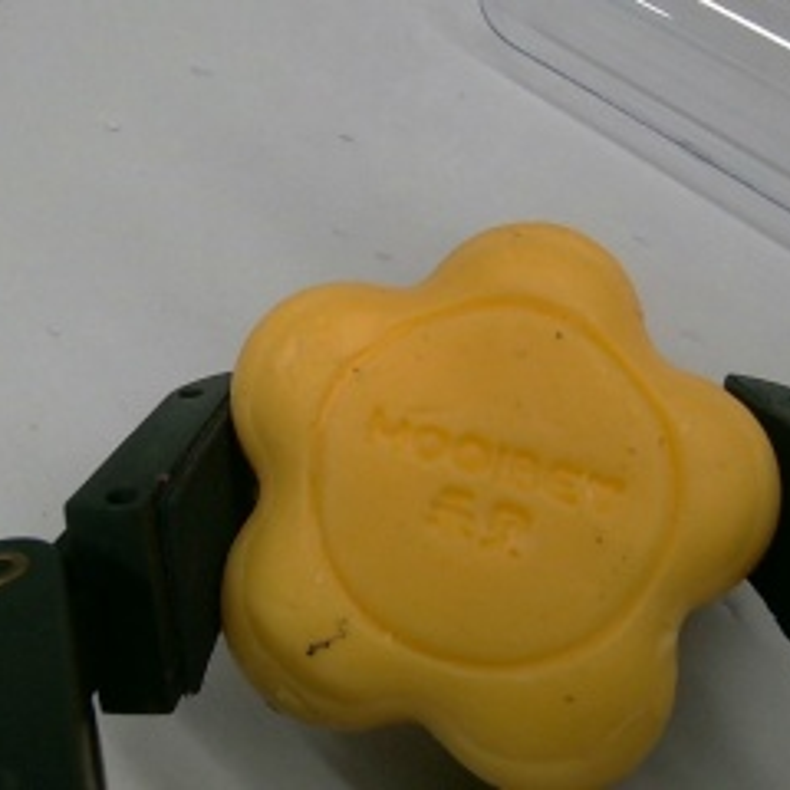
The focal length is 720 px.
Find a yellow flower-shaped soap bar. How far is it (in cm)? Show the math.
Pixel: (518, 482)
Opposite edges: (412, 720), (577, 233)
Span in pixels = sqrt((577 - 412)**2 + (720 - 233)**2) = 514 px
Actual span ~ 5.2 cm
Depth = focal length * actual span / span in pixels = 720 * 5.2 / 514 = 7.3 cm
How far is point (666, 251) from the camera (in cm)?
13.0
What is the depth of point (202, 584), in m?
0.073
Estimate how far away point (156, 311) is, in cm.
12.5
